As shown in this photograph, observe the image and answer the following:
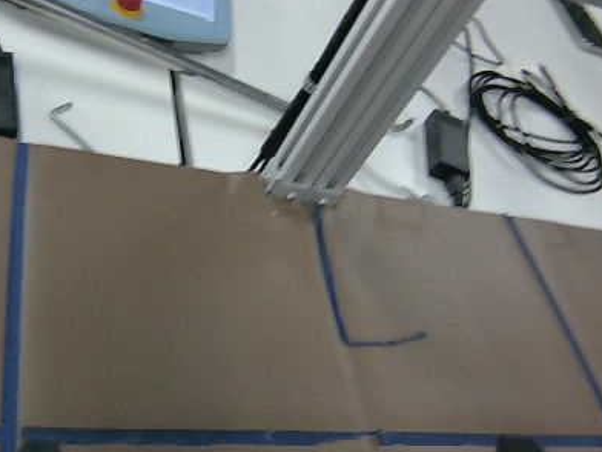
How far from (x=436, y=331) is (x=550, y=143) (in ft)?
1.684

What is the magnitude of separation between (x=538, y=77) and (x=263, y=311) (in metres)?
0.824

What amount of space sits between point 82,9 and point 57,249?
1.170 feet

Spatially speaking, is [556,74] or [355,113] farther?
[556,74]

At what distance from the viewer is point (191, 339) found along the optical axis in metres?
0.534

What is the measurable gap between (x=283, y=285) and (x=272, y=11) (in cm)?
51.3

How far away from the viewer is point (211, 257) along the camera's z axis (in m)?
0.596

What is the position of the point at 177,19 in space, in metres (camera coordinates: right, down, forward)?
(-0.148, -0.249, 0.840)

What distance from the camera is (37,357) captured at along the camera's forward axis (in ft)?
1.522

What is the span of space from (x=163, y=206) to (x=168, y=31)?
29.6 cm

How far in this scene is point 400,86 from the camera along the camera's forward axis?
0.555m

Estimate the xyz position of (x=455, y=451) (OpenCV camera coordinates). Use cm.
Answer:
(12.1, 17.7, 58.6)

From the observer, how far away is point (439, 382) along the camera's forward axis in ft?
2.059

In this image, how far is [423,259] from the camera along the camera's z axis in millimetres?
730

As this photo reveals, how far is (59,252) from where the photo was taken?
527mm

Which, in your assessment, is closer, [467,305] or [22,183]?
[22,183]

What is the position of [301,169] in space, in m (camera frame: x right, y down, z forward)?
(0.000, -0.047, 0.604)

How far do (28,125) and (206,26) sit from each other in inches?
11.27

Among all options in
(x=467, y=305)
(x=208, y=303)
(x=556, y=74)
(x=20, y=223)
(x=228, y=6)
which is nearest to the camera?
(x=20, y=223)

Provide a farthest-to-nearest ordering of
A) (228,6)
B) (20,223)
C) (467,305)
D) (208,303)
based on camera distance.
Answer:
(228,6) → (467,305) → (208,303) → (20,223)

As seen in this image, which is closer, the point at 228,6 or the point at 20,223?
the point at 20,223

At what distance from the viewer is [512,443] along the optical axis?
0.146 m

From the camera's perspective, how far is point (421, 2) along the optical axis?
1.648 ft
